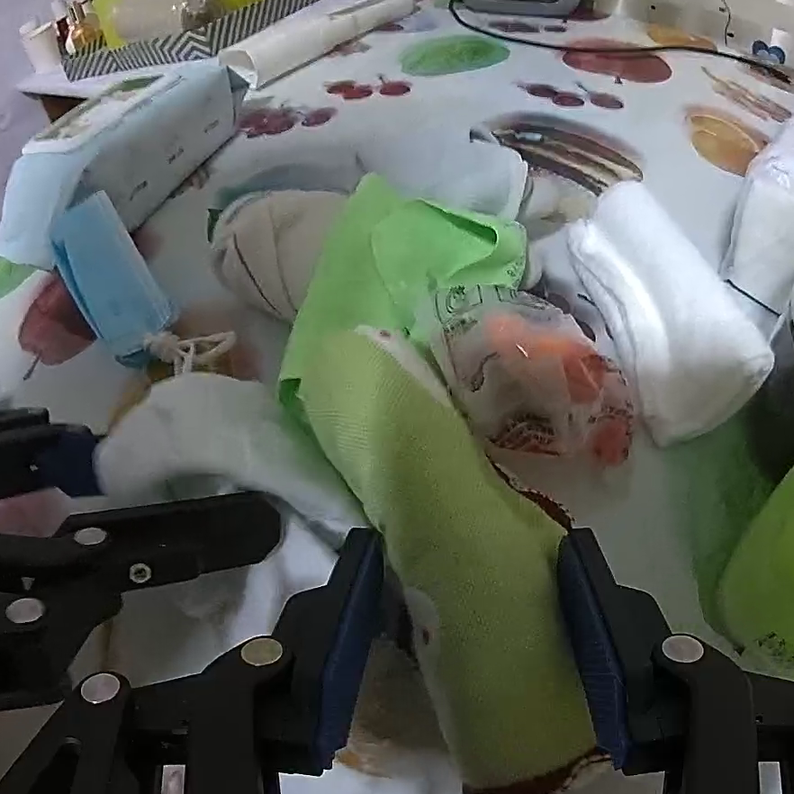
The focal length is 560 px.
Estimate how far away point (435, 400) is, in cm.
12.4
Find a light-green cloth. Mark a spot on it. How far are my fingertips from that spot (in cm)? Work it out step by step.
Where the fingertips would meet: pixel (469, 558), depth ~ 12.9 cm
Light-green cloth: pixel (470, 547), depth ~ 10.3 cm
Ahead = object depth - fingertip depth = 10.3 - 12.9 = -2.6 cm
Right of the fingertips ~ 0.0 cm
Down from the fingertips ~ -1.0 cm
Straight-line distance = sqrt(ahead**2 + right**2 + down**2) = sqrt((-2.6)**2 + 0.0**2 + (-1.0)**2) = 2.8 cm
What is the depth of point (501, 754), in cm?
9.0
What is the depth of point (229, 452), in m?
0.124
